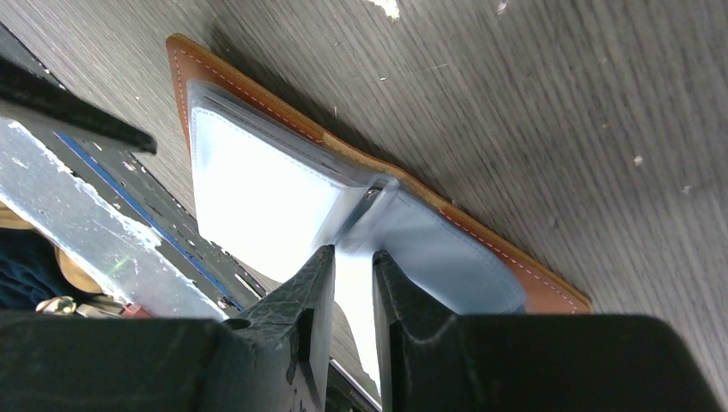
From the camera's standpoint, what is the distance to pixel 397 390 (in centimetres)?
6.4

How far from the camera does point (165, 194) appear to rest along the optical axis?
233mm

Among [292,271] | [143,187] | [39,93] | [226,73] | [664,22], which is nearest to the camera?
[664,22]

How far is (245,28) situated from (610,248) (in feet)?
0.40

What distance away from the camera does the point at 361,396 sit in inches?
12.62

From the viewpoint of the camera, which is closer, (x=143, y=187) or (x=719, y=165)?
(x=719, y=165)

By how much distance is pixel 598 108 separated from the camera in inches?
3.07

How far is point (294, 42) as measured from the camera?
10.5cm

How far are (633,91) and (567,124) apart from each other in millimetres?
14

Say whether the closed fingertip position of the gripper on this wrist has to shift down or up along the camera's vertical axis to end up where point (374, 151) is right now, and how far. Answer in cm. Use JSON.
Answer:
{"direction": "up", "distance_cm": 3.7}

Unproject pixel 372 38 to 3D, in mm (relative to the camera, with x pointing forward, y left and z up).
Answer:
(93, -3, 43)

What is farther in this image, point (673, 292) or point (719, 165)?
point (673, 292)

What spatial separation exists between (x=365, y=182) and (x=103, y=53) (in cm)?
13.5

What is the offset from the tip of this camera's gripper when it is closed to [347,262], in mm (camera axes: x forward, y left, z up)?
(3, 2, -3)

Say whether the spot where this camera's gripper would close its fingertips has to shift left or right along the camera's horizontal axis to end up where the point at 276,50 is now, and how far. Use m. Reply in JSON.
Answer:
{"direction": "left", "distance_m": 0.022}

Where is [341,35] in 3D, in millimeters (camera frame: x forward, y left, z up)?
(96, 5, 46)

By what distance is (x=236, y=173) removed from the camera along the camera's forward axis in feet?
0.43

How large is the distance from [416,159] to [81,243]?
52.9 cm

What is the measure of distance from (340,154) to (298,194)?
0.81 inches

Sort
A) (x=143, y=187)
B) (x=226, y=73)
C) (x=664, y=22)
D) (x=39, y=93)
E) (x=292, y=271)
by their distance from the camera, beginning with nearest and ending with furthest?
(x=664, y=22) < (x=39, y=93) < (x=226, y=73) < (x=292, y=271) < (x=143, y=187)

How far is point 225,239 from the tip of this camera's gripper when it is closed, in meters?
0.07

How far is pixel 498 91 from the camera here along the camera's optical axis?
0.09 m

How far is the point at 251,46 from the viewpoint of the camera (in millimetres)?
114

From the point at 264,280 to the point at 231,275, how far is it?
0.04m

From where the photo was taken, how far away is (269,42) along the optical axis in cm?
11.0

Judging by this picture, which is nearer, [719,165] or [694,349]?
[719,165]

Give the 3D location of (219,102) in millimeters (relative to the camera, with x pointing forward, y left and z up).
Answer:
(114, 43, 33)
